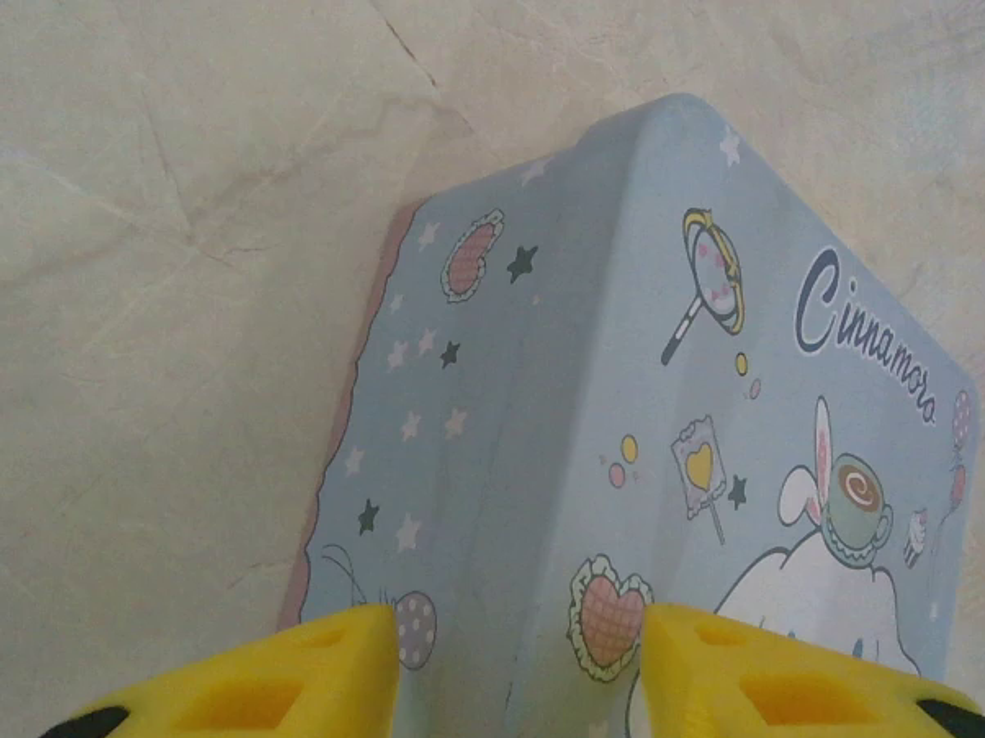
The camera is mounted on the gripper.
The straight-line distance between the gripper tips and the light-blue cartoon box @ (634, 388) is 4.0 cm.
